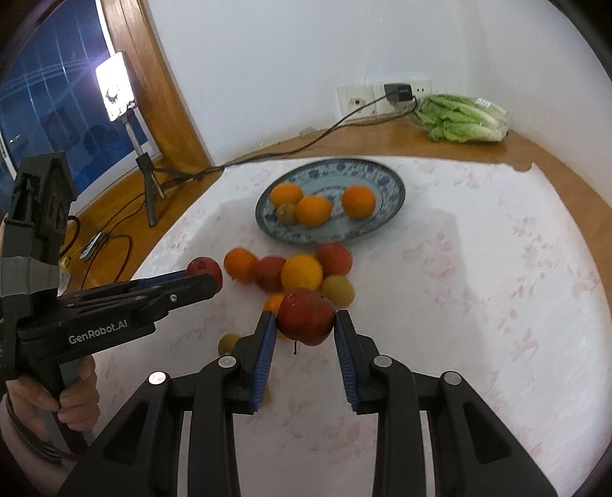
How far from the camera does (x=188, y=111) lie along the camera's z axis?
39.4cm

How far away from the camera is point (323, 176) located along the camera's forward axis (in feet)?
1.036

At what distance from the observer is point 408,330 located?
0.510 feet

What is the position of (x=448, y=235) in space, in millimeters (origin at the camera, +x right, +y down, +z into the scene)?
(138, -21, 203)

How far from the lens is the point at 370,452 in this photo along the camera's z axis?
10.5 centimetres

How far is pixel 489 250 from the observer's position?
17.6cm

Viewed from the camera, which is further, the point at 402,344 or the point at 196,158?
the point at 196,158

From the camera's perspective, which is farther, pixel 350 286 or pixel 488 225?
pixel 488 225

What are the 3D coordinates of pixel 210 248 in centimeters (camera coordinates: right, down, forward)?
(-12.3, -1.0, 27.5)

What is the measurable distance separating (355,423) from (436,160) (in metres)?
0.349

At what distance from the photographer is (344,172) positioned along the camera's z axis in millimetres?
308

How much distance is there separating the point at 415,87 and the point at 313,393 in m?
0.662

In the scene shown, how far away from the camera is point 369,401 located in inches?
2.47

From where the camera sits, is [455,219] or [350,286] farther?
[455,219]

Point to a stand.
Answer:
(119,96)

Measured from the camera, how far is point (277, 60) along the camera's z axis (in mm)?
368

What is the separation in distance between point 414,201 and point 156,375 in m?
0.276

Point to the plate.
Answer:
(386, 180)

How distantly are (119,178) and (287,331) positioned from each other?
27.47 inches
